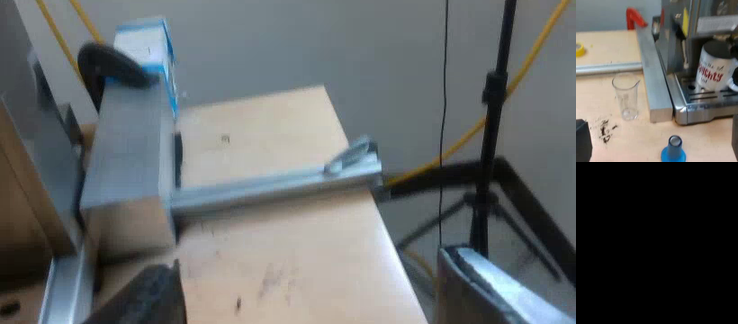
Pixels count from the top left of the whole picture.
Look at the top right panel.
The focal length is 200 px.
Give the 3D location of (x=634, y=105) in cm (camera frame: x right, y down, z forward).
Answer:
(-5.1, 5.6, 46.0)

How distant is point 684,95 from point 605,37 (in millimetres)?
448

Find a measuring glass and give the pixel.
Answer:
(626, 96)

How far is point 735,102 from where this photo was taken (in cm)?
46.3

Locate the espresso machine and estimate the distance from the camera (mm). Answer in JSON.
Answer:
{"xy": [676, 37], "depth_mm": 465}

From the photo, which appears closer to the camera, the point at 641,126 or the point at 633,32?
the point at 641,126

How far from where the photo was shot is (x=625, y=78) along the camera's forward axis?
0.452 m

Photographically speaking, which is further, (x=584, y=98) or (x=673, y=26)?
(x=584, y=98)

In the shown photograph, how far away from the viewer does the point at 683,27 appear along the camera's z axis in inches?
13.82

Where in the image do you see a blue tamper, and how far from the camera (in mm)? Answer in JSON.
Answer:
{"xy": [673, 152], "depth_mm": 373}

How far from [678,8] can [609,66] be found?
30.8cm

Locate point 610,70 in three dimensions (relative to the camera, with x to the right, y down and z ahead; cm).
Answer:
(-13.6, -3.2, 60.3)

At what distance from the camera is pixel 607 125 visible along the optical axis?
0.474 metres

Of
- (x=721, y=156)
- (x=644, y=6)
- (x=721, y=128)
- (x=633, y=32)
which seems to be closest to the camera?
(x=721, y=156)

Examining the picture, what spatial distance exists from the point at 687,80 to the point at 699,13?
0.228 metres

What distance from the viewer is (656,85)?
507 mm

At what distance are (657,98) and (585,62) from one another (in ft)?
1.030

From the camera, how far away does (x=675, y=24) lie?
17.47 inches

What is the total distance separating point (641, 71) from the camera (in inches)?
24.35

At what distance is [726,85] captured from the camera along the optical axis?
1.577 ft
